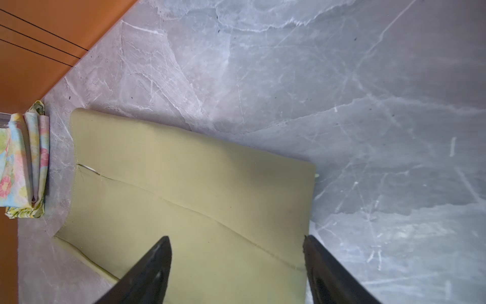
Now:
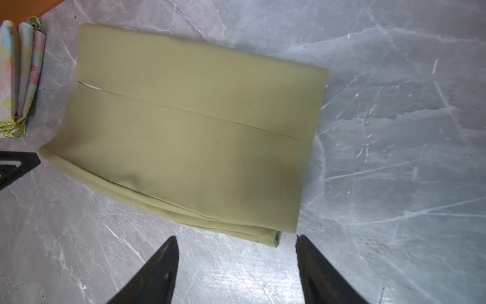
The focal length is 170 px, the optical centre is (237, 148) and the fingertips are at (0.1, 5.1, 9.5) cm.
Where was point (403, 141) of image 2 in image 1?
[425, 245]
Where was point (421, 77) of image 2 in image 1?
[436, 161]
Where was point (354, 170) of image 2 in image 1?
[367, 278]
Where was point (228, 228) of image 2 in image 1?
out of view
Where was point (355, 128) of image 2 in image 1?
[360, 225]
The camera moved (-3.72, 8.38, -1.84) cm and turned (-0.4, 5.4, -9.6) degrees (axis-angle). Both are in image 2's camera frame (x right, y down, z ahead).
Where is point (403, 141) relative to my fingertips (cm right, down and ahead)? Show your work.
In image 1: (425, 245)
Lens distortion: small
Corrected for the turn = (425, 245) rotated by (0.4, -5.4, 9.6) degrees = (376, 261)
Shift in y = 261 − 141 = 120 px
Pixels from centre = 261 − 148 = 113 px
Depth = (focal length × move down − pixels from centre × move ahead) / shift = (170 × 8.38 − 113 × (-1.84)) / 120 = (1424.6 − (-207.92)) / 120 = 1632.52 / 120 = 13.6 cm
Right of the camera = (x − centre x) × depth / focal length = (403 − 237) × 13.6 / 170 = 13.3 cm
Down from the camera = (y − centre y) × depth / focal length = (141 − 148) × 13.6 / 170 = -0.6 cm
From the fingertips = (right, down, depth) − fingertips = (13.3, -0.6, 13.6) − (0.1, 5.1, 9.5) = (13.2, -5.7, 4.1) cm
Between the fingers? no
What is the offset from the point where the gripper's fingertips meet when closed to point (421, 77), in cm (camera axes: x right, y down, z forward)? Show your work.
In image 1: (436, 161)
Lens distortion: small
Corrected for the turn = (436, 161) rotated by (0.4, -5.4, 9.6) degrees = (397, 187)
Shift in y = 187 − 77 = 110 px
Pixels from centre = 187 − 148 = 39 px
Depth = (focal length × move down − pixels from centre × move ahead) / shift = (170 × 8.38 − 39 × (-1.84)) / 110 = (1424.6 − (-71.76)) / 110 = 1496.36 / 110 = 13.6 cm
Right of the camera ≈ 14.7 cm
Down from the camera ≈ -5.2 cm
From the fingertips = (right, down, depth) − fingertips = (14.7, -5.2, 13.6) − (0.1, 5.1, 9.5) = (14.6, -10.3, 4.1) cm
Between the fingers? no
